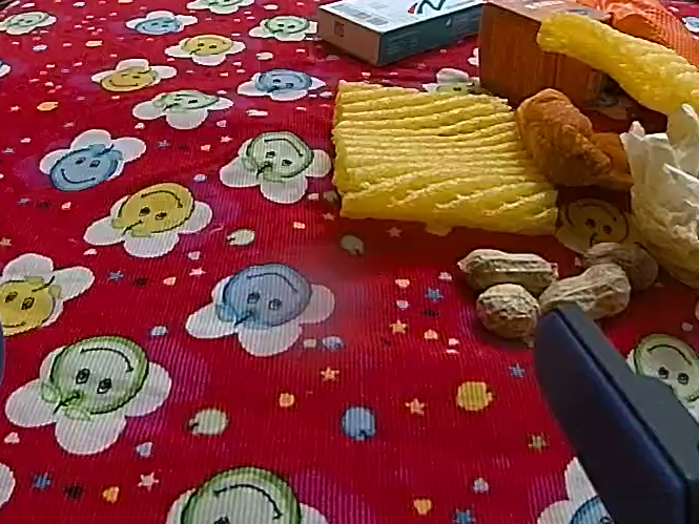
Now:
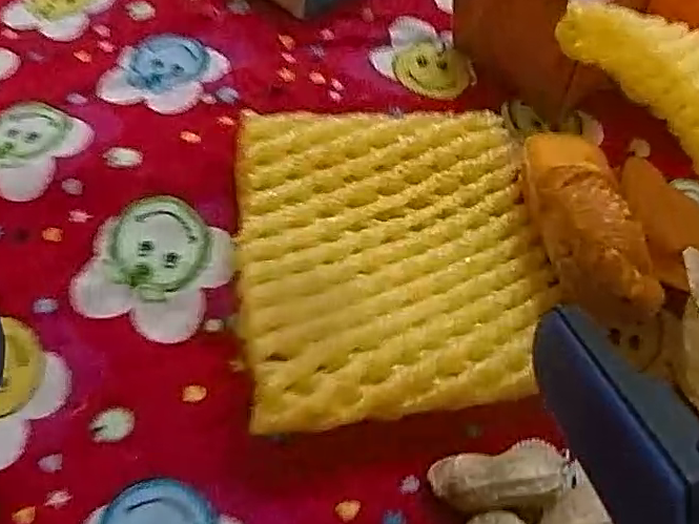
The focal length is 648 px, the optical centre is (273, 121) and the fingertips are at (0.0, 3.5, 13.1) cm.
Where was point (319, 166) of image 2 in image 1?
[385, 107]
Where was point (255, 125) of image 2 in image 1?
[344, 88]
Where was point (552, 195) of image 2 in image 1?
[532, 111]
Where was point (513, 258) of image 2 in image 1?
[515, 164]
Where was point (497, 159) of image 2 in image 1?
[504, 117]
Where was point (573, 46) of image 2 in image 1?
[547, 41]
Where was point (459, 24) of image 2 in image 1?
[484, 70]
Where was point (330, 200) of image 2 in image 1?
[392, 123]
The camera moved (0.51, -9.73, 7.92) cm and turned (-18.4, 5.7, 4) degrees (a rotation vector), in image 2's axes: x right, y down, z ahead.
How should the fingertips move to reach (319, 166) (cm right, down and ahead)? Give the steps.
Match in image 1: (385, 107)
Lens distortion: small
Corrected for the turn = (385, 107) rotated by (18.4, -5.7, -4) degrees = (315, -115)
Disparity in y = -115 - 166 = -281 px
Pixels from centre = -115 - 121 = -236 px
Depth = (focal length × move down - pixels from centre × move ahead) / disparity = (648 × (-9.73) - (-236) × 7.92) / (-281) = (-6305.04 - (-1869.12)) / (-281) = -4435.92 / (-281) = 15.8 cm
Right of the camera = (x - centre x) × depth / focal length = (319 - 273) × 15.8 / 648 = 1.1 cm
Down from the camera = (y - centre y) × depth / focal length = (166 - 121) × 15.8 / 648 = 1.1 cm
Offset = (right, down, depth) - fingertips = (1.1, 1.1, 15.8) - (0.0, 3.5, 13.1) = (1.1, -2.4, 2.7) cm
Between the fingers? no
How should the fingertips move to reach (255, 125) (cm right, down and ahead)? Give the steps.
Match in image 1: (344, 88)
Lens distortion: small
Corrected for the turn = (344, 88) rotated by (18.4, -5.7, -4) degrees = (271, -134)
Disparity in y = -134 - 125 = -259 px
Pixels from centre = -134 - 121 = -255 px
Depth = (focal length × move down - pixels from centre × move ahead) / disparity = (648 × (-9.73) - (-255) × 7.92) / (-259) = (-6305.04 - (-2019.6)) / (-259) = -4285.44 / (-259) = 16.5 cm
Right of the camera = (x - centre x) × depth / focal length = (255 - 273) × 16.5 / 648 = -0.5 cm
Down from the camera = (y - centre y) × depth / focal length = (125 - 121) × 16.5 / 648 = 0.1 cm
Offset = (right, down, depth) - fingertips = (-0.5, 0.1, 16.5) - (0.0, 3.5, 13.1) = (-0.5, -3.4, 3.4) cm
Between the fingers? no
